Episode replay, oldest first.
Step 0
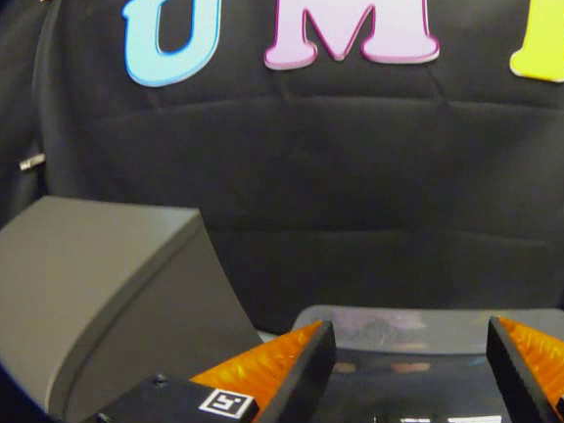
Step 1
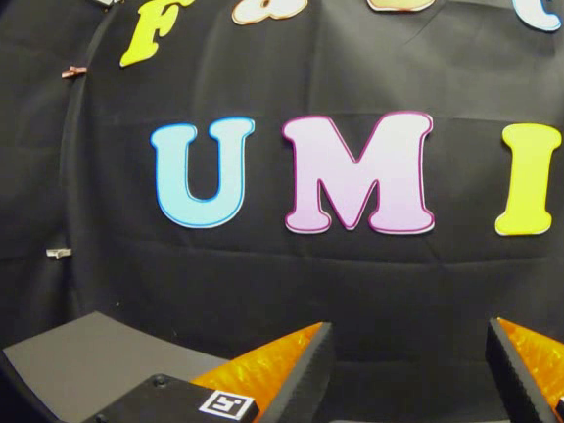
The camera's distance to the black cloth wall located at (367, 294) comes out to 705 millimeters.
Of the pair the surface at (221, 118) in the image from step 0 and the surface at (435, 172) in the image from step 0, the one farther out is the surface at (221, 118) in the image from step 0.
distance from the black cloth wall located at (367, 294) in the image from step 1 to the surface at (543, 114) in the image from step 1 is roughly 646 millimeters
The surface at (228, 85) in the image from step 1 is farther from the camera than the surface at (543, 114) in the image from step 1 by 275 millimeters.
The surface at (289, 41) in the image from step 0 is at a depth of 557 millimeters.
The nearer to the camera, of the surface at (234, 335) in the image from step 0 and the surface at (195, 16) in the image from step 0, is the surface at (234, 335) in the image from step 0.
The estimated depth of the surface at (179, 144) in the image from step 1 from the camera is 849 millimeters.
